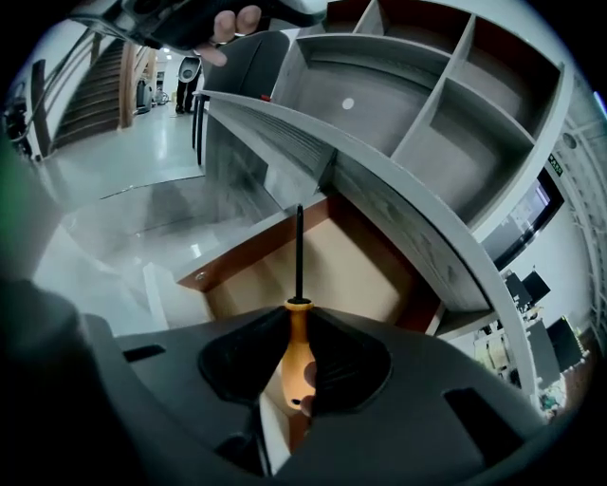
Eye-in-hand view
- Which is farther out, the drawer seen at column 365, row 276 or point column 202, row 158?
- Point column 202, row 158.
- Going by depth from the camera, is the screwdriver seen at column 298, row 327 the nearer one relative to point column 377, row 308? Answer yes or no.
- Yes.
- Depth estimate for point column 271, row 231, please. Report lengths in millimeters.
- Approximately 145 mm.
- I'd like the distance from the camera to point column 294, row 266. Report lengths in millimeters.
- Approximately 179 mm.
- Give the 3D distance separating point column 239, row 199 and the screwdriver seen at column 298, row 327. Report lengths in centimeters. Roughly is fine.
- Approximately 72 cm.
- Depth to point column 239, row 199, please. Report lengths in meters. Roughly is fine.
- Approximately 0.69 m.
